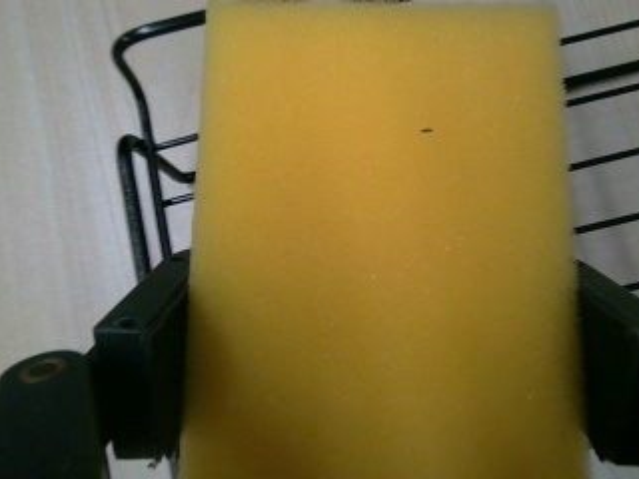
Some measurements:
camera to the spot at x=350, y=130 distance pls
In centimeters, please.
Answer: ~7.7 cm
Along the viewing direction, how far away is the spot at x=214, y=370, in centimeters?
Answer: ~7.3 cm
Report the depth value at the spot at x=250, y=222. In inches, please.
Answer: ~3.0 in
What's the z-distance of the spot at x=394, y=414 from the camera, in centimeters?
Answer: ~7.1 cm
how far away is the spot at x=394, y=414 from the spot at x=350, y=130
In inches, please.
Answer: ~1.9 in
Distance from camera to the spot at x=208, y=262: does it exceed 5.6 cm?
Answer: yep
